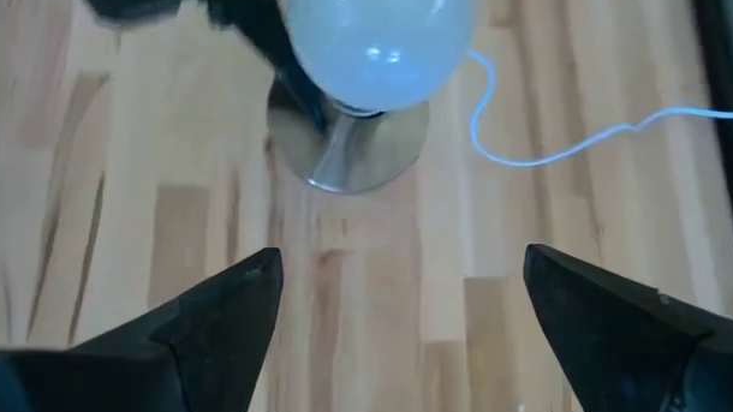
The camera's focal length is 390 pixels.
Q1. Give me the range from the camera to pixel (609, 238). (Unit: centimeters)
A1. Approximately 36.0 centimeters.

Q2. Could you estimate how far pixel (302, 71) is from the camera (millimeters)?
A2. 201 millimeters or so.

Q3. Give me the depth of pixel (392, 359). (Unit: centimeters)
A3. 32.5 centimeters.

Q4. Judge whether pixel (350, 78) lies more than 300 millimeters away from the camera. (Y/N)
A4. N

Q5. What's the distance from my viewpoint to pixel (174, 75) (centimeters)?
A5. Maybe 35.7 centimeters.

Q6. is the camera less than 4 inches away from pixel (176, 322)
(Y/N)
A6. Y

